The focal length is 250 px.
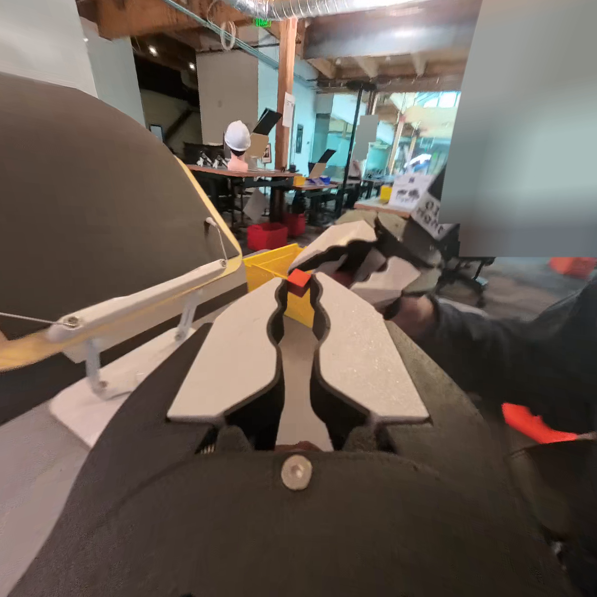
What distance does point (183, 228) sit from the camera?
0.37 m

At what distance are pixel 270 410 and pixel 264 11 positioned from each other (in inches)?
201.30

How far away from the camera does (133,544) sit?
4.0 cm

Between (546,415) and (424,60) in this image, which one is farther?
(424,60)

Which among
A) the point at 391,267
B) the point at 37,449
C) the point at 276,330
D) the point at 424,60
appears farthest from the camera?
the point at 424,60

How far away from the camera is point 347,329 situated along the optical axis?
90mm

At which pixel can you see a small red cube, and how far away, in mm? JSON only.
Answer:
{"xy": [298, 282], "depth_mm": 135}

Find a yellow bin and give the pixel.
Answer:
(268, 268)

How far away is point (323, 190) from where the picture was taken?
3.98 metres

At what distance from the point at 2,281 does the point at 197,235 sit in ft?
0.69

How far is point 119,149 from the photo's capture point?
352mm

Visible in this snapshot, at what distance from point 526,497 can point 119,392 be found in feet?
1.61

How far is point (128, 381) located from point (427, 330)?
0.43 metres

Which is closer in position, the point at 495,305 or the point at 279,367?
the point at 279,367

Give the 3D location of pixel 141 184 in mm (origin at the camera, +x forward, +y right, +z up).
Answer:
(347, -218, 157)

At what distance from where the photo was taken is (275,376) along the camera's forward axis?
73mm

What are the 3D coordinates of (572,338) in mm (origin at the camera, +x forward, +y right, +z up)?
(301, 329, -48)

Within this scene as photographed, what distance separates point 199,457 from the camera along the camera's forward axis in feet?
0.17

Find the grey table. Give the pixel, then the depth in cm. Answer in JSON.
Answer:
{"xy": [297, 355], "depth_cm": 47.2}

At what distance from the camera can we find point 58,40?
304.7 centimetres
